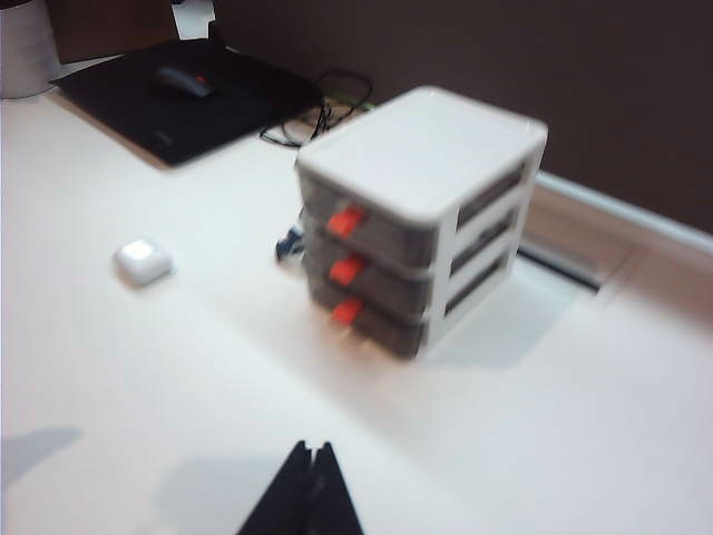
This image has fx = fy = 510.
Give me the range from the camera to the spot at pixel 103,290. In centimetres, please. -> 50.0 centimetres
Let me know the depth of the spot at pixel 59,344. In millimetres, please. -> 450 millimetres
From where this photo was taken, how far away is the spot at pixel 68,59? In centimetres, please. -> 89.9 centimetres
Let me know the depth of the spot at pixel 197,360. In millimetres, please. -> 434 millimetres
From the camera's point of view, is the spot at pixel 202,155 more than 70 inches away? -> No
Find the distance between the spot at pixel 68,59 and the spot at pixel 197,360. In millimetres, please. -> 748 millimetres
